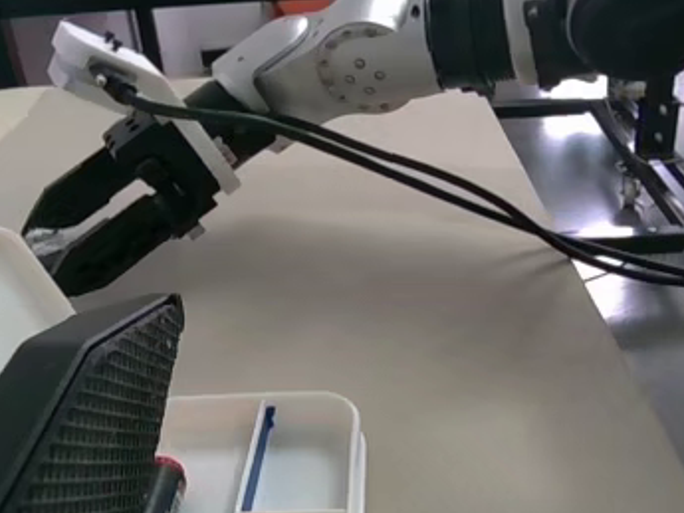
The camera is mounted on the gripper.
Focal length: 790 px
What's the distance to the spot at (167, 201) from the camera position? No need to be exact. Approximately 41 centimeters.
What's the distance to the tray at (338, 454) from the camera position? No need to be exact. Approximately 29 centimeters.
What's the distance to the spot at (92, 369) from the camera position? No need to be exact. Approximately 8 centimeters.
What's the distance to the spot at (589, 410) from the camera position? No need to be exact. Approximately 30 centimeters.
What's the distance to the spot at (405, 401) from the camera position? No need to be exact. Approximately 32 centimeters.
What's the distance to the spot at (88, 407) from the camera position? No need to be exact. Approximately 7 centimeters.
